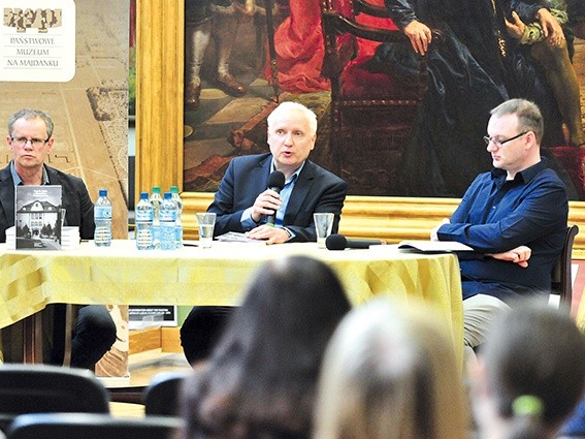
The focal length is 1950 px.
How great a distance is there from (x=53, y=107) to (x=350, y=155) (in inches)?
94.7

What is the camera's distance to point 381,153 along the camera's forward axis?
1311cm

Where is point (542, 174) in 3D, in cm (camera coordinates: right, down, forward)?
(119, -22, 932)

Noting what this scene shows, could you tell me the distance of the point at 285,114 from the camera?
9617mm

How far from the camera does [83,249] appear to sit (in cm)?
837

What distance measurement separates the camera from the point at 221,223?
375 inches

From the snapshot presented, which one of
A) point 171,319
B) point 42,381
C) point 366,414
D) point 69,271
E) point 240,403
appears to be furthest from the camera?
point 171,319

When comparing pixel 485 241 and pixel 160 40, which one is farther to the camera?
pixel 160 40

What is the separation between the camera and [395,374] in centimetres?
251

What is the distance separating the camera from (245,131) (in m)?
13.4

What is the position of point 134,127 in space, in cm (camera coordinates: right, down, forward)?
(-110, -64, 1359)

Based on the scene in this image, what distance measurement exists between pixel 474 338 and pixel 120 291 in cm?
181

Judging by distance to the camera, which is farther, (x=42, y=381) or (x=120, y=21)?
(x=120, y=21)

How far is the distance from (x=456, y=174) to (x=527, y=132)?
359 cm

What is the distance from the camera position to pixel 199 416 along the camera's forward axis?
10.9 feet

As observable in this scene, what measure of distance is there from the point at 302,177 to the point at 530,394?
270 inches

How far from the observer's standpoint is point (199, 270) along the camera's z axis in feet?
26.2

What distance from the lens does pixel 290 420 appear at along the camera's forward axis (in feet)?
10.5

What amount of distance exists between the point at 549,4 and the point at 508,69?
50 cm

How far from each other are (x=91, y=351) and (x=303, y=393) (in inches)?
245

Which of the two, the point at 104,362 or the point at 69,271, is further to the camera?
the point at 104,362

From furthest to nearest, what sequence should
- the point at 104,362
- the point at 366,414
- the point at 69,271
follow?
the point at 104,362, the point at 69,271, the point at 366,414

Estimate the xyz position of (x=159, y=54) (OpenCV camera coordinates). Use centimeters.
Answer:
(-91, -113, 1337)
